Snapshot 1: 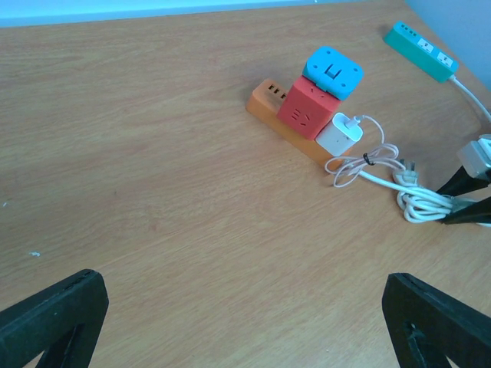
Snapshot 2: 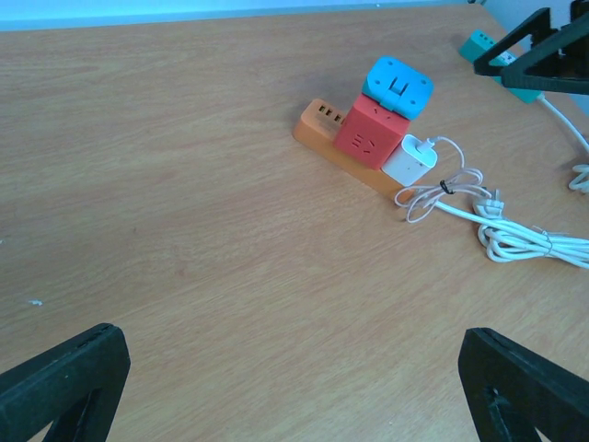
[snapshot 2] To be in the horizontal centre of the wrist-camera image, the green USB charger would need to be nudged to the left.
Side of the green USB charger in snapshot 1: right.
